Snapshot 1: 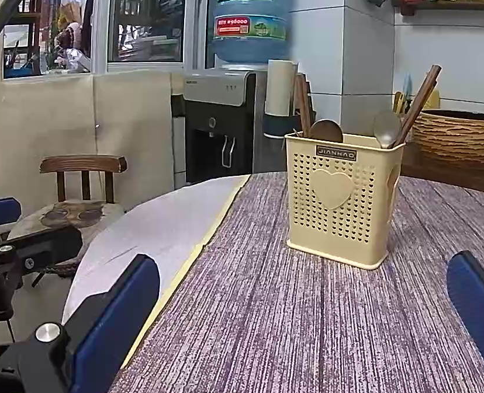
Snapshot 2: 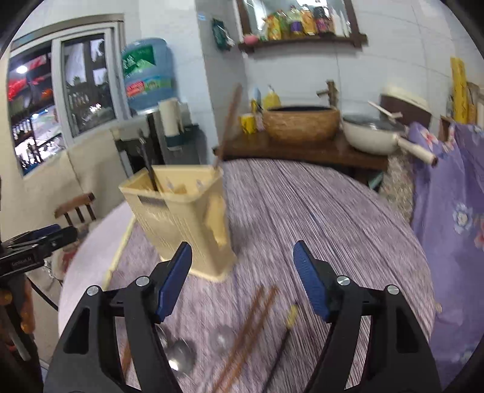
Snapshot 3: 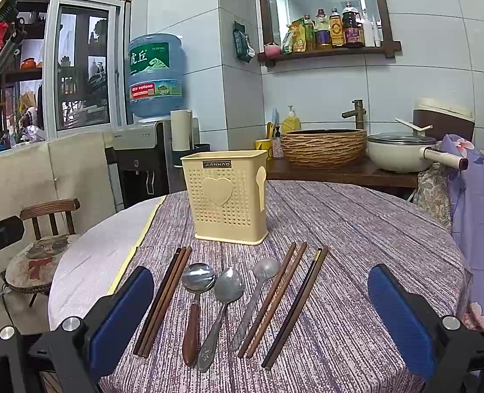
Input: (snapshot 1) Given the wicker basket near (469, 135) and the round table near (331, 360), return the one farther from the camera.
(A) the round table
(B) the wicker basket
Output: (B)
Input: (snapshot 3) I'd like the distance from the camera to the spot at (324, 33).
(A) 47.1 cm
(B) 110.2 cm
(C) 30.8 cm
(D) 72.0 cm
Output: (B)
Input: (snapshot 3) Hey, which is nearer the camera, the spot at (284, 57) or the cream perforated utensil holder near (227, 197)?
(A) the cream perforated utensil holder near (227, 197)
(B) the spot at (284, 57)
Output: (A)
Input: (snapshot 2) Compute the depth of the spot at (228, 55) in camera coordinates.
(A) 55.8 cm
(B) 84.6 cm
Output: (B)
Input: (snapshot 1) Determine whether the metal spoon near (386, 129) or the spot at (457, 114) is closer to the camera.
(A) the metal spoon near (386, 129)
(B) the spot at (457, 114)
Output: (A)
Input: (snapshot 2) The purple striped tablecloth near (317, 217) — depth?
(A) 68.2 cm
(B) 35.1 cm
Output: (B)
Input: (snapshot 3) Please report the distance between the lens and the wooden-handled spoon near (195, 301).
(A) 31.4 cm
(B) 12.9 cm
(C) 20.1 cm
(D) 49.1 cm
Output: (A)
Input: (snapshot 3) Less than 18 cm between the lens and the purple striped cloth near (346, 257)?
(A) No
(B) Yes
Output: (A)
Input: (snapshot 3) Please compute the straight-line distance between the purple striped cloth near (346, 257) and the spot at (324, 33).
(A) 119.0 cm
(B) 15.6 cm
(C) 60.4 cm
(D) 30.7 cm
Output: (A)
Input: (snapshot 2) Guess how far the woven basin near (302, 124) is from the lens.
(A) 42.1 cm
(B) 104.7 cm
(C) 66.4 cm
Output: (C)
